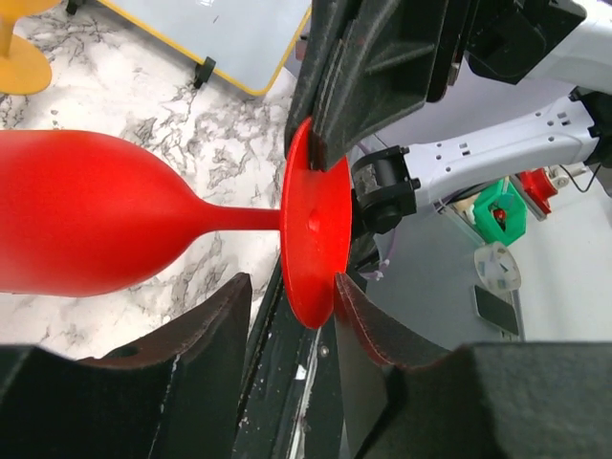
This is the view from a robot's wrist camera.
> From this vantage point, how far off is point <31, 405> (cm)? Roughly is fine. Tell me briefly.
The distance from the camera to point <31, 405> is 4 centimetres.
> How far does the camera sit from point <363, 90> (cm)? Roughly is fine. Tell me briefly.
The distance from the camera to point <363, 90> is 13 centimetres.
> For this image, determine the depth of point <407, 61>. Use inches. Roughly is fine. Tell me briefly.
Seen from the camera, point <407, 61> lies at a depth of 6 inches.
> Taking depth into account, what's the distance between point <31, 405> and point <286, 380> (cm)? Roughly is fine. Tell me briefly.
Straight-line distance, point <31, 405> to point <286, 380>: 39 centimetres.
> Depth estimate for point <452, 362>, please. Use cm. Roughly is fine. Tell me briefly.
Point <452, 362> sits 4 centimetres from the camera.
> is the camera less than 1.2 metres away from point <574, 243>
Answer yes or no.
No
